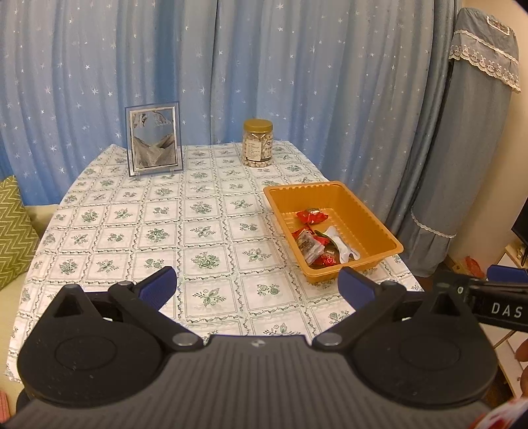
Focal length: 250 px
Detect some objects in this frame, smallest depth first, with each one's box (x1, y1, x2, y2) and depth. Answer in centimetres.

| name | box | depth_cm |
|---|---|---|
| red snack packet | [313, 253, 337, 267] | 43.6 |
| orange plastic basket | [264, 181, 403, 283] | 52.4 |
| red snack packet | [296, 208, 328, 224] | 54.9 |
| glass photo frame | [125, 103, 183, 176] | 68.2 |
| clear plastic jar | [242, 118, 273, 167] | 74.4 |
| blue star curtain | [0, 0, 455, 220] | 93.2 |

